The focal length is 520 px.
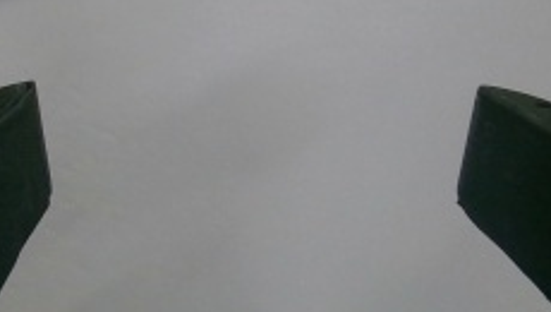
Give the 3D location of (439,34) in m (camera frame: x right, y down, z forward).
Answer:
(0.078, -0.059, 0.256)

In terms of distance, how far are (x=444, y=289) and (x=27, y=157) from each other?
16.7 cm

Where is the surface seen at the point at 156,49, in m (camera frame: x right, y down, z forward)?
(-0.049, -0.044, 0.209)

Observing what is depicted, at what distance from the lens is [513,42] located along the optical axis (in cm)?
26.9

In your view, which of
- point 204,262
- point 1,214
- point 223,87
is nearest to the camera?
point 1,214

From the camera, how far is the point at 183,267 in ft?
0.593

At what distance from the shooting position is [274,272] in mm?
190

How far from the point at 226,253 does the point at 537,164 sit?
119mm

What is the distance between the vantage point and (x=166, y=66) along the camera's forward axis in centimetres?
20.7

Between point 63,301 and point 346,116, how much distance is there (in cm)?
13.1

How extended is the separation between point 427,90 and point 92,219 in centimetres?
15.6

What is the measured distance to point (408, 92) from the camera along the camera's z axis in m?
0.238

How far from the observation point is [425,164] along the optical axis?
226mm

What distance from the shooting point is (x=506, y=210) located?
97 millimetres

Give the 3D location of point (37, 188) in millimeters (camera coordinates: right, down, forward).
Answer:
(-45, 6, 95)

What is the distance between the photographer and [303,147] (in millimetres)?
212

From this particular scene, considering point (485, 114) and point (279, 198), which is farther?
point (279, 198)

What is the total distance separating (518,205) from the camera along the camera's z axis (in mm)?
94

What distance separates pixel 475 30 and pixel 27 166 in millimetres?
234

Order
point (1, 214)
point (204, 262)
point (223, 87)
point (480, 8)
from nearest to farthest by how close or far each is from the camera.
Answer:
point (1, 214)
point (204, 262)
point (223, 87)
point (480, 8)

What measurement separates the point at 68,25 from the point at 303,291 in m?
0.138

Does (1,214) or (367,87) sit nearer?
(1,214)
